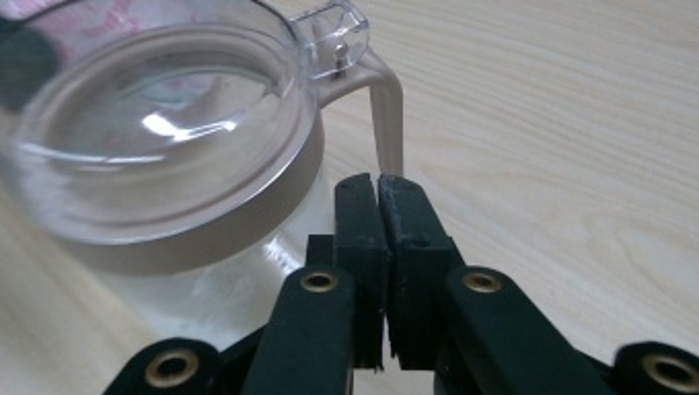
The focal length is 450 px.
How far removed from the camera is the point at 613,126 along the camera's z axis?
0.23 meters

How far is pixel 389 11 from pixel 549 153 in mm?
152

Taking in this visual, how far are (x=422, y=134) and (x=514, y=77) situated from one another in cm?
7.3

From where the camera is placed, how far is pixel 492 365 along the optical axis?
0.06 m

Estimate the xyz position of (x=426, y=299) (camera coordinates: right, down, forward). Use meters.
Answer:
(0.013, 0.017, 0.078)

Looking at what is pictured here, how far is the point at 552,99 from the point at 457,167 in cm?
7.5

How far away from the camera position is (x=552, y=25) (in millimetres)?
286

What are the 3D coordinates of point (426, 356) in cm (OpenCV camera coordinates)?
(1.3, 2.8, 8.0)

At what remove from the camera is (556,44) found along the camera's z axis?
10.79 inches

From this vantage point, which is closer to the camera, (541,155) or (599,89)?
(541,155)

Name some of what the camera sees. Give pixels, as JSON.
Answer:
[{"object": "handle", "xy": [387, 120]}]

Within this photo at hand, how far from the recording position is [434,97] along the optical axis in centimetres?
24.9

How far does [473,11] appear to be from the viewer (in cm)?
30.0

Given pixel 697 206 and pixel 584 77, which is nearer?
pixel 697 206

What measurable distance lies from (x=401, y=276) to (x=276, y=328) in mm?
25

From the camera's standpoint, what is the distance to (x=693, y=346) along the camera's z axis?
6.46 inches

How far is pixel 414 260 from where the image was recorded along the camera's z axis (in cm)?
7.7

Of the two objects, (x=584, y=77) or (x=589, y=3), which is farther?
(x=589, y=3)
